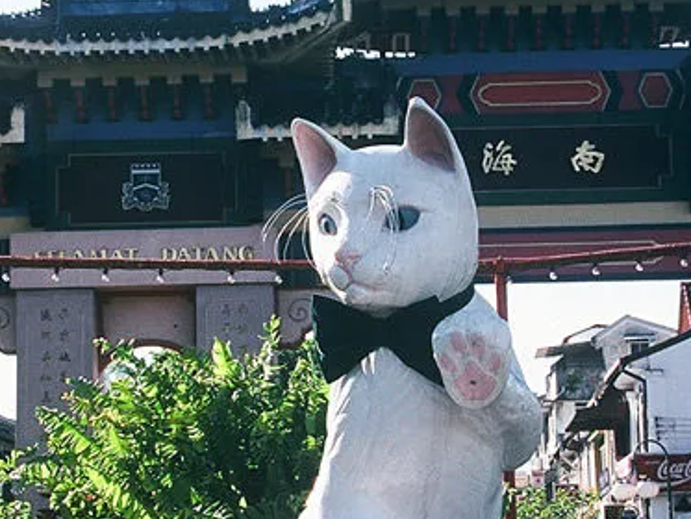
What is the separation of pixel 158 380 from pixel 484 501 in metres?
4.47

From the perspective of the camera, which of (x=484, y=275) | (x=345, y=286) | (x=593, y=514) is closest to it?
(x=345, y=286)

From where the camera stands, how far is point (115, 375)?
14076 mm

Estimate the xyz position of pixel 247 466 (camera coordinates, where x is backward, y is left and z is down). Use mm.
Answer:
(-10823, 621, 1306)

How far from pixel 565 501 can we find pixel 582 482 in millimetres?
9603

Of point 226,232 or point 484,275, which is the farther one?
point 226,232

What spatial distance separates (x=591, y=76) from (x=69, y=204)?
6184mm

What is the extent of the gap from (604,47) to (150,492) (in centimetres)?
1092

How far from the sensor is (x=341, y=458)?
7.19m

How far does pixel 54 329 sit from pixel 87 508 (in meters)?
8.05

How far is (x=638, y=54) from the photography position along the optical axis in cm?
1986

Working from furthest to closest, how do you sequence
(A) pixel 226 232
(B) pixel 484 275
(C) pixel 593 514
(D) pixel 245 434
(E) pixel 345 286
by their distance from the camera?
(C) pixel 593 514 → (A) pixel 226 232 → (B) pixel 484 275 → (D) pixel 245 434 → (E) pixel 345 286

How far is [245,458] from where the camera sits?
10.8 m

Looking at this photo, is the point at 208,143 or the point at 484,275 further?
the point at 208,143

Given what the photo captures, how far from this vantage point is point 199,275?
19.2m

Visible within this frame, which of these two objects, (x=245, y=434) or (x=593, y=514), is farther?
(x=593, y=514)

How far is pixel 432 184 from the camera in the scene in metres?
7.27

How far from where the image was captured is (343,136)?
1877cm

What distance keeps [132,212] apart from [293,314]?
218 centimetres

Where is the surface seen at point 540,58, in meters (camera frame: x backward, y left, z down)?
(-19.78, -2.24, -2.32)

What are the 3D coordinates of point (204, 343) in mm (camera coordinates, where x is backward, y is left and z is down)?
(-19076, 1572, 940)

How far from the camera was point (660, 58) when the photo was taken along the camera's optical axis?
65.1ft

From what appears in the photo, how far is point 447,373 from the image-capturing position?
268 inches
